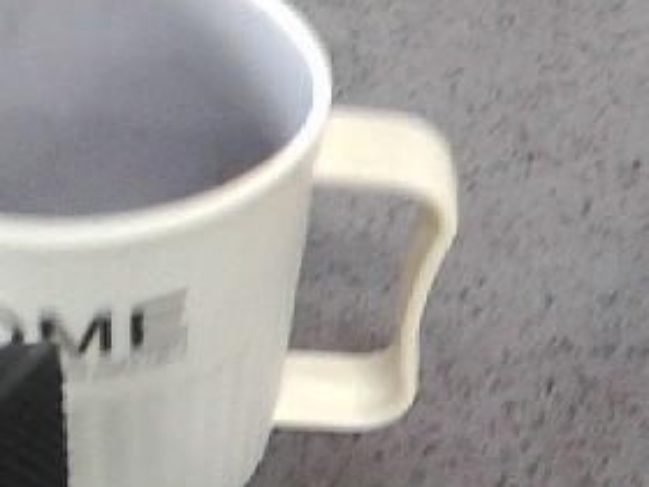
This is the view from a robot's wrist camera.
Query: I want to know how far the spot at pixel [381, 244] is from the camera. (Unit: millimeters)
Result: 302 millimeters
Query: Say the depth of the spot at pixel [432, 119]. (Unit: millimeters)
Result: 341 millimeters
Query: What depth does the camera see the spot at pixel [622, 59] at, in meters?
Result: 0.371 meters
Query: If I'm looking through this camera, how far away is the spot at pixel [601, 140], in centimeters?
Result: 34.1 centimeters
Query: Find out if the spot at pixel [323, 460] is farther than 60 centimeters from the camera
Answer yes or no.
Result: no
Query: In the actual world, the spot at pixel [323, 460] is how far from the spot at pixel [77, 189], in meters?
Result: 0.081 meters
